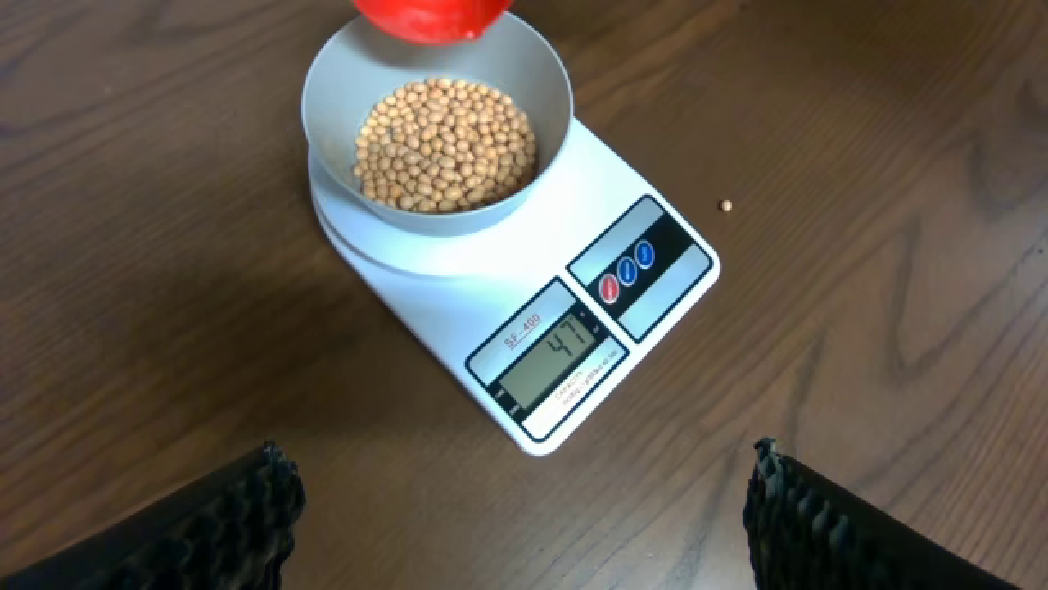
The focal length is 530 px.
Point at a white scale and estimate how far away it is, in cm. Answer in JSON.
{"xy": [541, 300], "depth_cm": 27.6}
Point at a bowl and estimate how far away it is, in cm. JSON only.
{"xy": [365, 64], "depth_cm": 26.3}
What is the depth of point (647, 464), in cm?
27.4
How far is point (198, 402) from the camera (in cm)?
26.6
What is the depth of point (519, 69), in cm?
27.1
